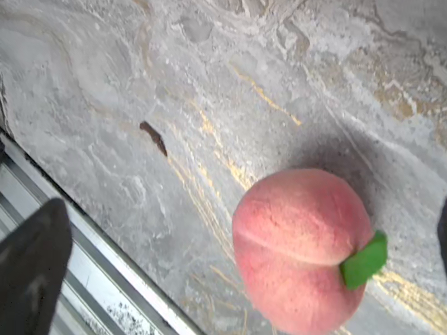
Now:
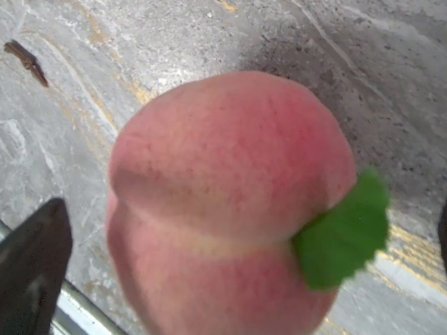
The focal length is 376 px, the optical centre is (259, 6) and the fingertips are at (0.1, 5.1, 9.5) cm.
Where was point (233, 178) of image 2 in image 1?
[315, 228]
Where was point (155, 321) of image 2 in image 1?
[270, 299]
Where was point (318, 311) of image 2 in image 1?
[352, 305]
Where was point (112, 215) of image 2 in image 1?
[241, 243]
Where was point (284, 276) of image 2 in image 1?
[337, 281]
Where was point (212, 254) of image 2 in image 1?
[303, 265]
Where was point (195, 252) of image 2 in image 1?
[295, 263]
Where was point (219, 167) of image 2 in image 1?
[308, 221]
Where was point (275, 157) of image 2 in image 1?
[334, 220]
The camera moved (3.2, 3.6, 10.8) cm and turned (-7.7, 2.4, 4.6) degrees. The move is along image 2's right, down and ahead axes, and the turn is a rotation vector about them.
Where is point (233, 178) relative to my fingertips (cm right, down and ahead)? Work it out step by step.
In image 1: (315, 228)
Lens distortion: small
With the camera's turn undone = (315, 228) rotated by (7.7, -2.4, -4.6) degrees = (310, 159)
Shift in x = 310 - 233 = 77 px
Pixels from centre = 310 - 259 = 51 px
Depth = (focal length · move right - pixels from centre · move ahead) / shift = (376 · 3.2 - 51 · 10.8) / 77 = (1203.2 - 550.8) / 77 = 652.4 / 77 = 8.5 cm
Right of the camera ≈ -0.6 cm
Down from the camera ≈ 3.6 cm
From the fingertips = (right, down, depth) - fingertips = (-0.6, 3.6, 8.5) - (0.1, 5.1, 9.5) = (-0.7, -1.5, -1.0) cm
Between the fingers? maybe
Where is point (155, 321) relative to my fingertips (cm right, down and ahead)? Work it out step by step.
In image 1: (270, 299)
Lens distortion: small
With the camera's turn undone = (270, 299) rotated by (7.7, -2.4, -4.6) degrees = (273, 224)
Shift in x = 273 - 155 = 118 px
Pixels from centre = 273 - 259 = 14 px
Depth = (focal length · move right - pixels from centre · move ahead) / shift = (376 · 3.2 - 14 · 10.8) / 118 = (1203.2 - 151.2) / 118 = 1052 / 118 = 8.9 cm
Right of the camera ≈ -2.4 cm
Down from the camera ≈ 7.0 cm
From the fingertips = (right, down, depth) - fingertips = (-2.4, 7.0, 8.9) - (0.1, 5.1, 9.5) = (-2.5, 1.9, -0.6) cm
Between the fingers? maybe
